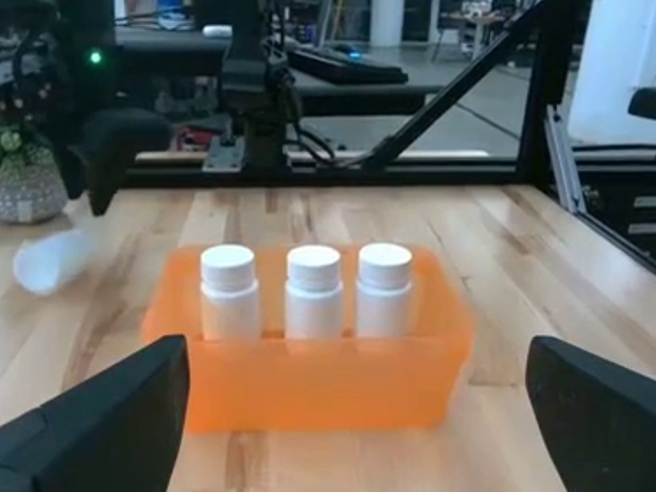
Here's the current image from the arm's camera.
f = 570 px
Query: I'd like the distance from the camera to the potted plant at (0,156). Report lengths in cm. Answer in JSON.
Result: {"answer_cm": 59.3}
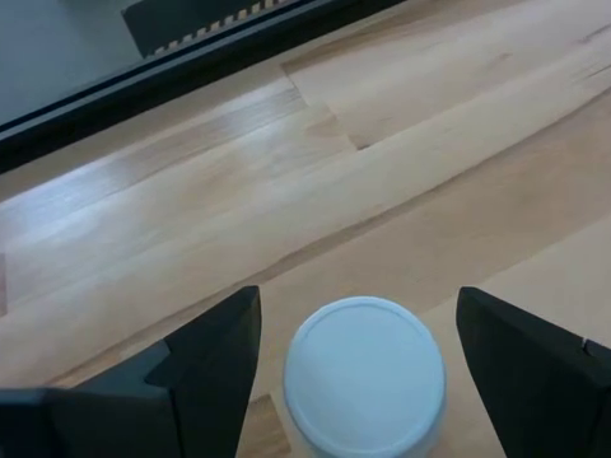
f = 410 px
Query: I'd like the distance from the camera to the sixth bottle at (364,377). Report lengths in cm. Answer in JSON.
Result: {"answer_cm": 8.9}
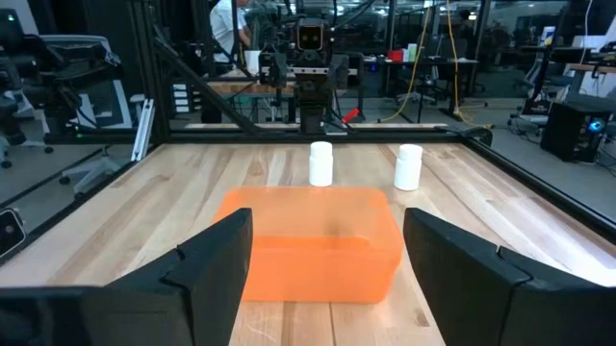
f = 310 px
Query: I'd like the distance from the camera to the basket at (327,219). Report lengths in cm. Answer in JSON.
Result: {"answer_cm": 39.5}
